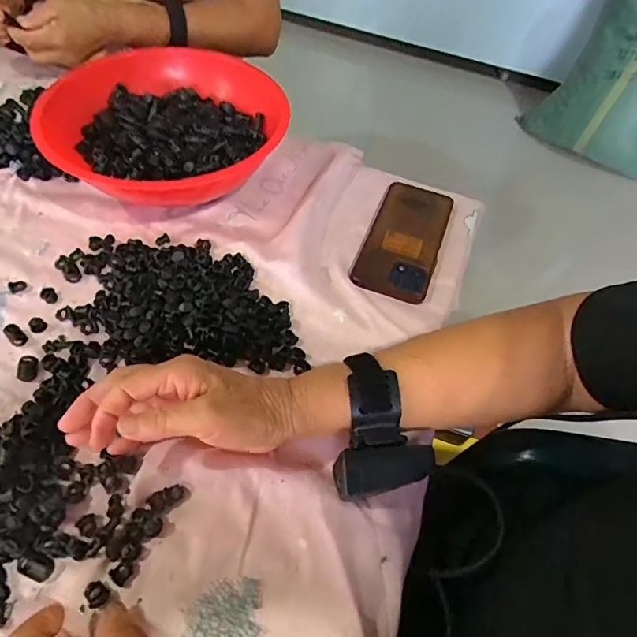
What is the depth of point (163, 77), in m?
0.46
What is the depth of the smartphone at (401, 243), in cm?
49.0
